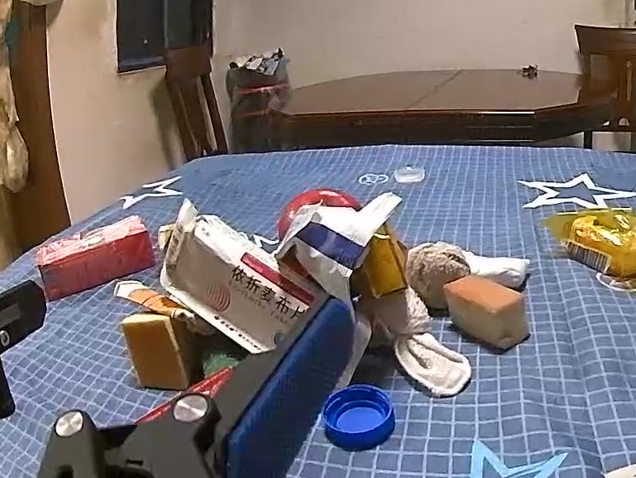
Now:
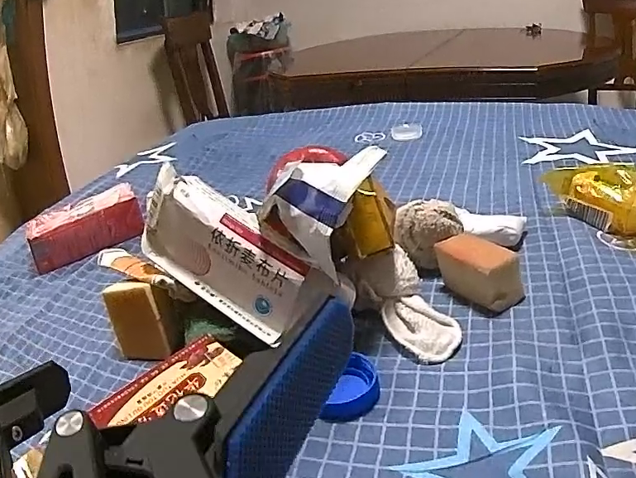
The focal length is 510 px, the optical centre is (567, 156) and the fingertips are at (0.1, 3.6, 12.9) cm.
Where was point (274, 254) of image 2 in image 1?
[293, 292]
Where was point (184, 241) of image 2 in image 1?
[205, 277]
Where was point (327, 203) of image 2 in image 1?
[346, 246]
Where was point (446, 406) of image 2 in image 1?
[458, 435]
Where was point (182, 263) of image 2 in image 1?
[202, 299]
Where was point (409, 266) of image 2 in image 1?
[420, 305]
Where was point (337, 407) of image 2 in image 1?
[354, 436]
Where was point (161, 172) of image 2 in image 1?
[182, 210]
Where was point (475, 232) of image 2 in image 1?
[482, 274]
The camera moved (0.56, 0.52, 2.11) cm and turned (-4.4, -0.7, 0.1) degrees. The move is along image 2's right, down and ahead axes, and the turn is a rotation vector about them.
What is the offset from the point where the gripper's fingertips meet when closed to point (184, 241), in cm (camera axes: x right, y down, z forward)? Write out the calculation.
Match in image 1: (205, 277)
Lens distortion: too large to triangulate
Depth by eye ≈ 23.1 cm
Right of the camera ≈ -22.2 cm
Down from the camera ≈ 4.9 cm
From the fingertips = (right, down, depth) − fingertips = (-22.2, 4.9, 23.1) − (0.1, 3.6, 12.9) = (-22.3, 1.3, 10.2) cm
Between the fingers? no
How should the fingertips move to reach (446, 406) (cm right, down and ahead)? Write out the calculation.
Match in image 1: (458, 435)
Lens distortion: noticeable, but triangulation still works here
Corrected for the turn = (458, 435) rotated by (4.4, 0.7, -0.1) degrees = (469, 386)
Shift in x = 469 − 446 = 23 px
Pixels from centre = 469 − 567 = -98 px
Depth = (focal length × move right − pixels from centre × move ahead) / shift = (510 × 0.56 − (-98) × 2.11) / 23 = (285.6 − (-206.78)) / 23 = 492.38 / 23 = 21.4 cm
Right of the camera ≈ -5.7 cm
Down from the camera ≈ 11.7 cm
From the fingertips = (right, down, depth) − fingertips = (-5.7, 11.7, 21.4) − (0.1, 3.6, 12.9) = (-5.8, 8.1, 8.5) cm
Between the fingers? no
